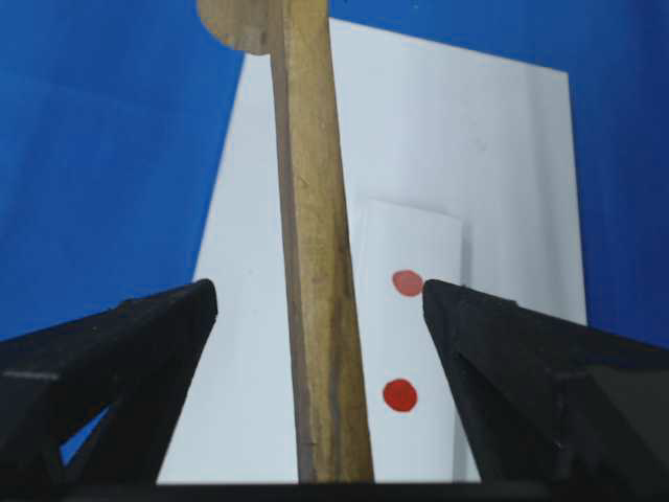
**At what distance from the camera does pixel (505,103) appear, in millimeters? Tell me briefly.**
About 465 millimetres.

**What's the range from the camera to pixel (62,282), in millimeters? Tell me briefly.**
Around 357 millimetres.

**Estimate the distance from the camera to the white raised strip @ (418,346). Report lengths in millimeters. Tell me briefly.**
That's 355 millimetres.

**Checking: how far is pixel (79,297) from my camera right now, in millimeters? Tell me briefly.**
The camera is 354 millimetres from pixel (79,297).

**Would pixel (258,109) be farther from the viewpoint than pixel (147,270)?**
yes

